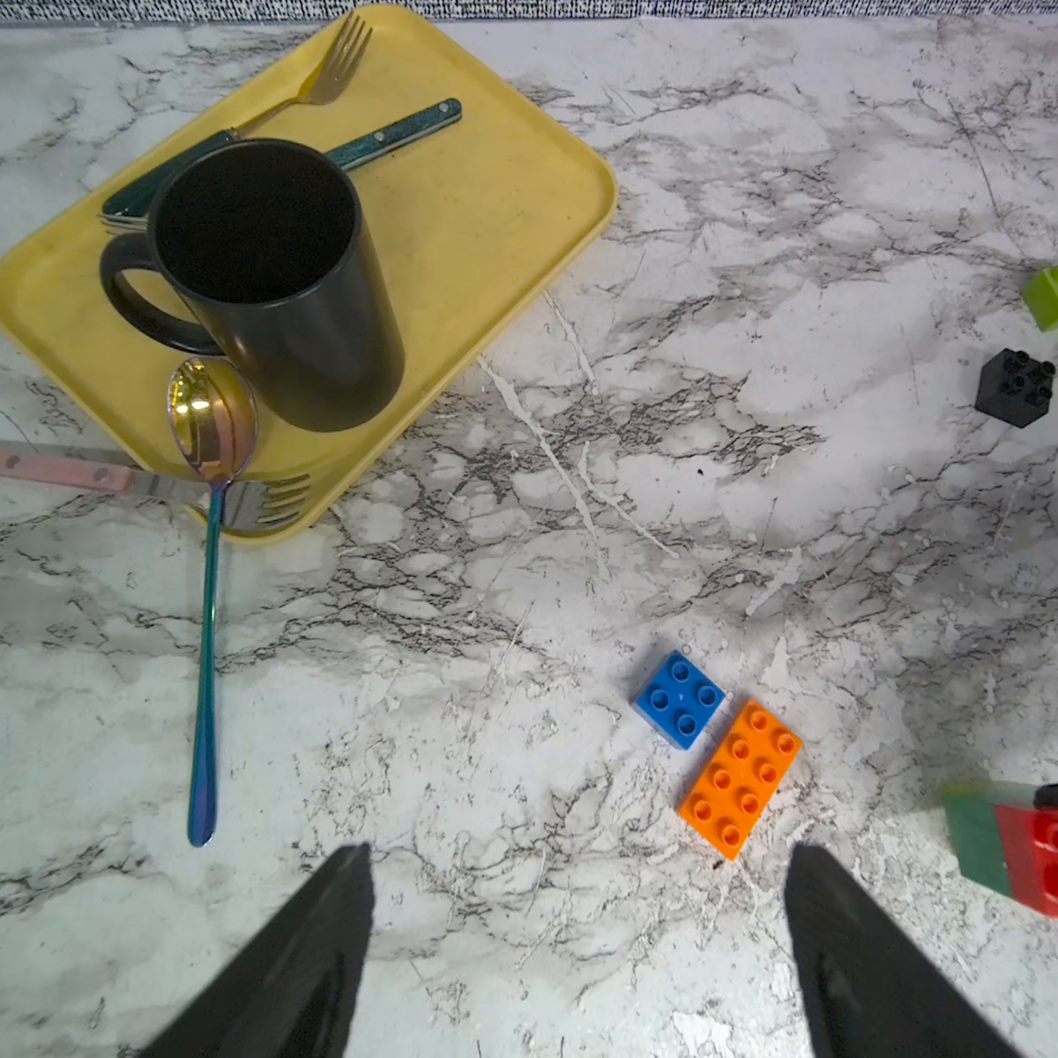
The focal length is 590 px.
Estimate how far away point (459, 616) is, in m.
0.292
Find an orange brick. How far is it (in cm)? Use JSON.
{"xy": [741, 778], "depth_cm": 27.5}
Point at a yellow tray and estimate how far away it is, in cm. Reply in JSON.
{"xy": [484, 210], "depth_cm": 35.1}
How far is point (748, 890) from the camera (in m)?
0.272
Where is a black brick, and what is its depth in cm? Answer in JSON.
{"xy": [1015, 386], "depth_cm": 33.6}
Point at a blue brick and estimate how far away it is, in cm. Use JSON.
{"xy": [678, 698], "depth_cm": 27.4}
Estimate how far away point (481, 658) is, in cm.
28.8
